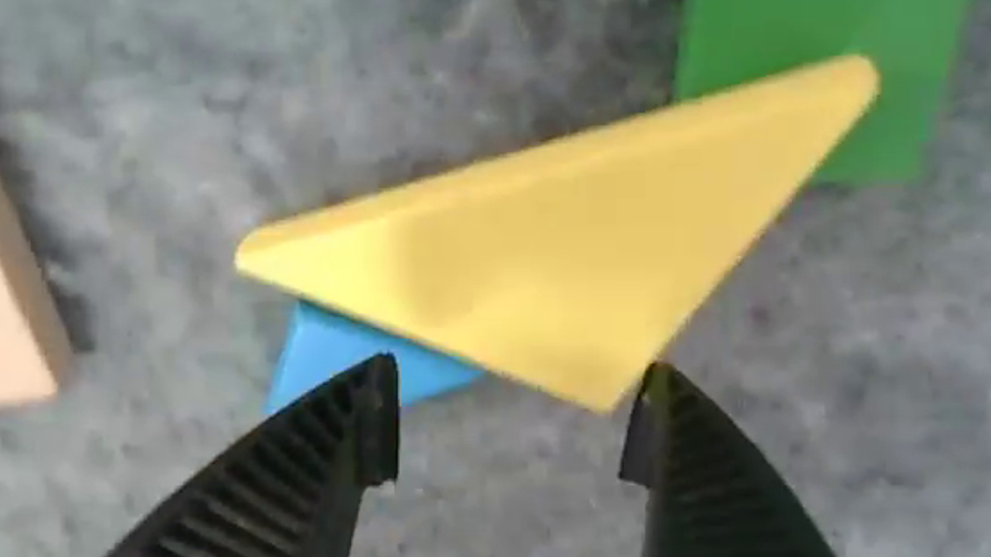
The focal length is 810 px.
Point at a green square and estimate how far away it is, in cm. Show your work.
Pixel: (832, 22)
Edges: (682, 28), (954, 58)
Size in pixels = √((954 - 682)² + (58 - 28)²) = 274 px
Physical size ≈ 3.6 cm
Depth = focal length × physical size / size in pixels = 810 × 3.6 / 274 = 10.6 cm
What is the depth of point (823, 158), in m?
0.117
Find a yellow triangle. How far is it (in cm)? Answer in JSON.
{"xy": [572, 248], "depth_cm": 12.0}
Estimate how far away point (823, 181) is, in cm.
12.9
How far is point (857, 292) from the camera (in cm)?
13.8
